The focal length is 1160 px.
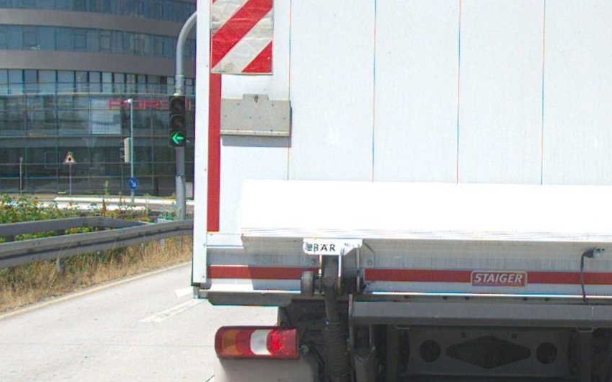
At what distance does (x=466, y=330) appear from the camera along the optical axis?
5135 millimetres

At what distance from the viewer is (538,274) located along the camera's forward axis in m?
4.68

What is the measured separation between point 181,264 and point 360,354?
586 inches

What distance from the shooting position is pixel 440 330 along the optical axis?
5178 millimetres

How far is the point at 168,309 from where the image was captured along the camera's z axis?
14.3 m

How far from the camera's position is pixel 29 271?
17946 millimetres

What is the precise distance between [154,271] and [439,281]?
1567 centimetres

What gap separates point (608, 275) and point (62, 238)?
13.6 metres

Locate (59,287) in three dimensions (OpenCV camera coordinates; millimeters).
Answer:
(-3381, 1268, 16585)

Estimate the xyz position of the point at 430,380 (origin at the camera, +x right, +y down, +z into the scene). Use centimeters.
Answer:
(57, 83, 530)

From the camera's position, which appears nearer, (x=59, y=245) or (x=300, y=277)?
(x=300, y=277)

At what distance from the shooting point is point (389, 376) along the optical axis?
16.5ft

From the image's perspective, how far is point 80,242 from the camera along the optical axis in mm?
18502

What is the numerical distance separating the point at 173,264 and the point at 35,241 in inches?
224

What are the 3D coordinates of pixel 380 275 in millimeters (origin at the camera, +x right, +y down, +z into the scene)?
(307, 331, 4756)

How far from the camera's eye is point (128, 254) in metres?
21.4

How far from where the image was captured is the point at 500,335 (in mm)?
5165

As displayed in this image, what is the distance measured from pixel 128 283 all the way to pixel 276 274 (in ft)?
44.3

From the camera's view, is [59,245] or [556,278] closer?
[556,278]

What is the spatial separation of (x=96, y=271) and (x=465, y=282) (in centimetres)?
1477

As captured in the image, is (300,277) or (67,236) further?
(67,236)
